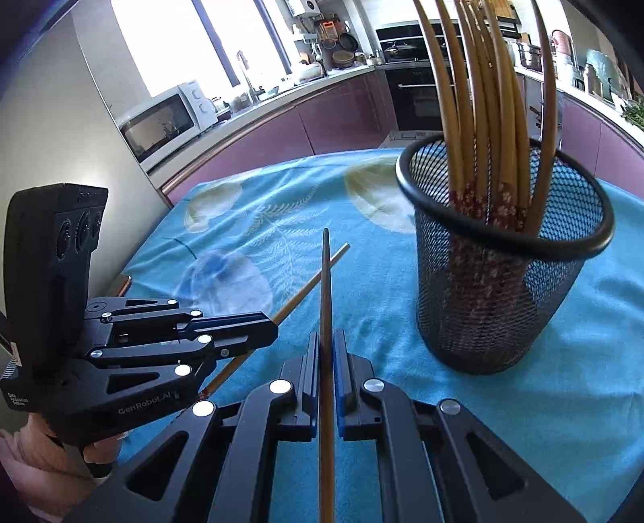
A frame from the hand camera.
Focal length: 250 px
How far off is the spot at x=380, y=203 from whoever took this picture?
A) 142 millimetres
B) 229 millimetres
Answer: B) 229 millimetres
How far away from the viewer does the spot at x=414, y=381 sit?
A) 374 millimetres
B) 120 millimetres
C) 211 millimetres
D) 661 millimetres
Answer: B) 120 millimetres
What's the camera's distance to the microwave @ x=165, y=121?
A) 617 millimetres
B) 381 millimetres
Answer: A) 617 millimetres
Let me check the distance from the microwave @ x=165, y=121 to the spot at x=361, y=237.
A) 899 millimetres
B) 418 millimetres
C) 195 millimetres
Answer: A) 899 millimetres
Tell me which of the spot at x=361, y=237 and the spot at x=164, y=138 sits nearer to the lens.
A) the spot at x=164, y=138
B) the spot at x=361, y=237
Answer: B) the spot at x=361, y=237
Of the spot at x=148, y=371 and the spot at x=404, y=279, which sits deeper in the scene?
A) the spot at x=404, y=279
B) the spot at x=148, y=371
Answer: A) the spot at x=404, y=279
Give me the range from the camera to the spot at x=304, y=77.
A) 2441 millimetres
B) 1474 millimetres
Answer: B) 1474 millimetres
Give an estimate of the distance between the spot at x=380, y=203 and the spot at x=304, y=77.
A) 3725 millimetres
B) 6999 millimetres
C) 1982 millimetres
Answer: C) 1982 millimetres
